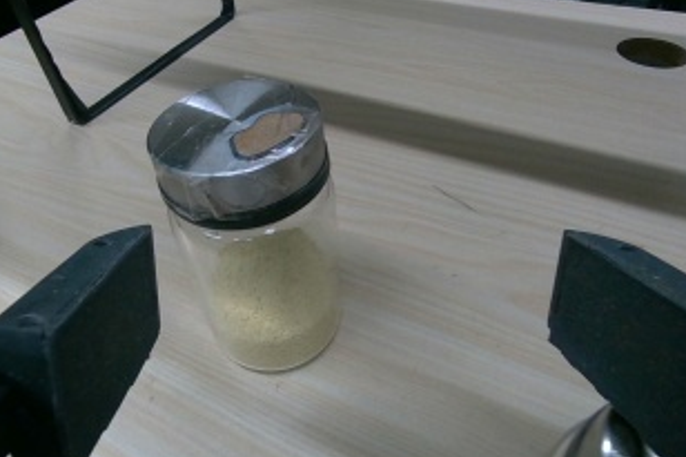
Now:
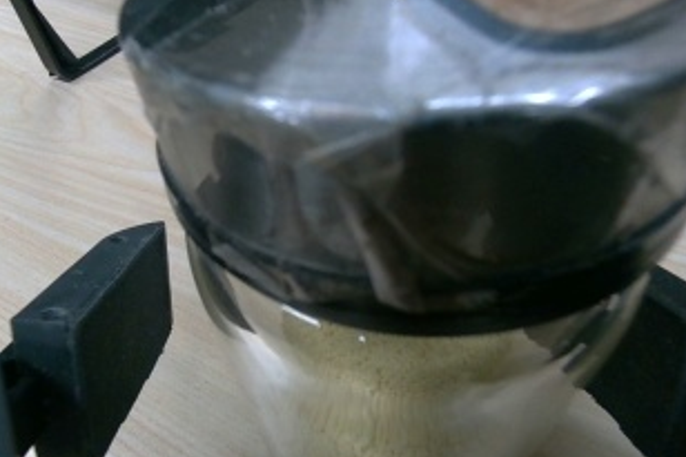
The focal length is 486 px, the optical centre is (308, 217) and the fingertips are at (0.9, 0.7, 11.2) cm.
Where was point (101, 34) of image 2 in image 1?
[103, 87]
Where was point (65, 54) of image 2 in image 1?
[78, 105]
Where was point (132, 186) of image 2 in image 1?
[133, 197]
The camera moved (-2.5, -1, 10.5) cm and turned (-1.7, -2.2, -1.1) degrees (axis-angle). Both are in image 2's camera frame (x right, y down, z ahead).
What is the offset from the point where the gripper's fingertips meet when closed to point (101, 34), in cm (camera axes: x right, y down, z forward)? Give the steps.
In image 1: (103, 87)
Lens distortion: small
With the camera's turn undone = (103, 87) rotated by (1.7, 2.2, 1.1) degrees = (126, 70)
Parallax in y = 70 - 34 = 36 px
Pixels from centre = 70 - 217 = -147 px
Depth = (focal length * move down - pixels from centre * move ahead) / parallax = (486 * (-1) - (-147) * 10.5) / 36 = (-486 - (-1543.5)) / 36 = 1057.5 / 36 = 29.4 cm
Right of the camera ≈ -12.7 cm
Down from the camera ≈ -11.2 cm
Offset = (right, down, depth) - fingertips = (-12.7, -11.2, 29.4) - (0.9, 0.7, 11.2) = (-13.6, -11.9, 18.2) cm
If I closed now, would that point be between the fingertips? no
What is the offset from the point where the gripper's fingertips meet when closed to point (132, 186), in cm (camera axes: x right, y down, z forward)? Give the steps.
In image 1: (133, 197)
Lens distortion: small
With the camera's turn undone = (133, 197) rotated by (1.7, 2.2, 1.1) degrees = (154, 180)
Parallax in x = 154 - 132 = 22 px
Pixels from centre = 154 - 308 = -154 px
Depth = (focal length * move right - pixels from centre * move ahead) / parallax = (486 * (-2.5) - (-154) * 10.5) / 22 = (-1215 - (-1617)) / 22 = 402 / 22 = 18.3 cm
Right of the camera = (x - centre x) * depth / focal length = (132 - 308) * 18.3 / 486 = -6.6 cm
Down from the camera = (y - centre y) * depth / focal length = (186 - 217) * 18.3 / 486 = -1.2 cm
Offset = (right, down, depth) - fingertips = (-6.6, -1.2, 18.3) - (0.9, 0.7, 11.2) = (-7.5, -1.9, 7.1) cm
If I closed now, would that point be between the fingertips? no
